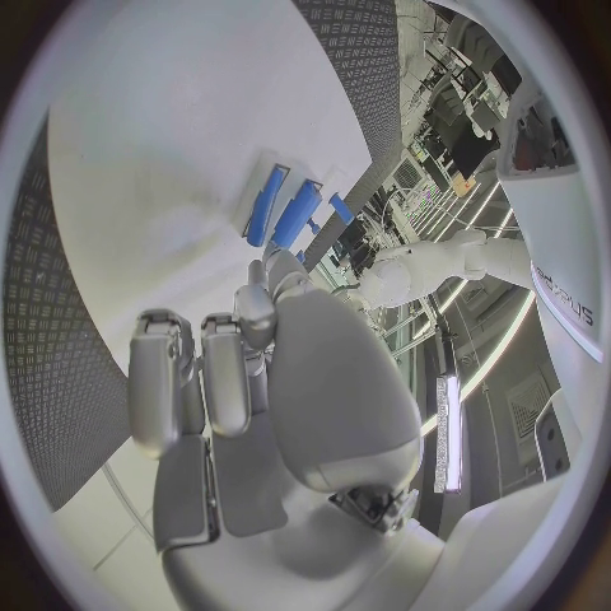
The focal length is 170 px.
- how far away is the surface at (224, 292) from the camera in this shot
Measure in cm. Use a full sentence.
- Along the camera's viewing axis, the surface at (224, 292) is 20.6 cm out.
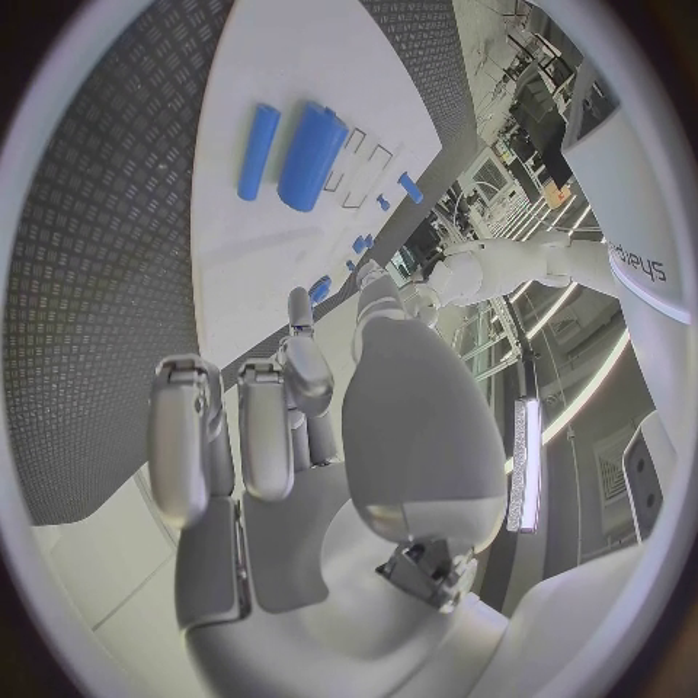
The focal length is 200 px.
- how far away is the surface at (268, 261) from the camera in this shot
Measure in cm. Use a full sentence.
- Along the camera's viewing axis, the surface at (268, 261) is 20.5 cm out.
